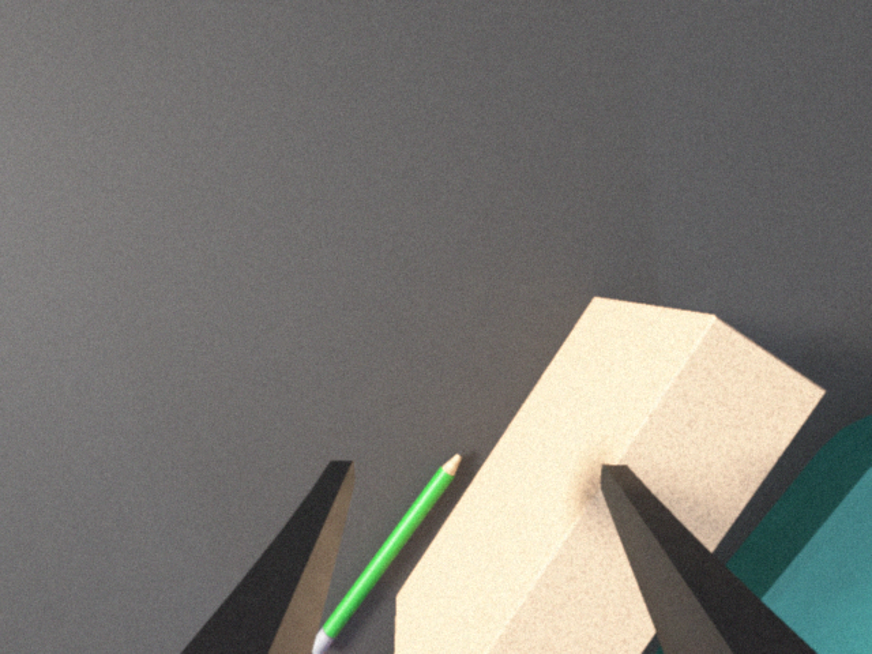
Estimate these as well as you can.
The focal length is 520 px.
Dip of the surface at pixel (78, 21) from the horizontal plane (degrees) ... 0
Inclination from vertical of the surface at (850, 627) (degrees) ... 90
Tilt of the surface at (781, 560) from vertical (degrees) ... 1
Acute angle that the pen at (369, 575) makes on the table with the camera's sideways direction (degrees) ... 54
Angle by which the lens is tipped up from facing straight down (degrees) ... 7
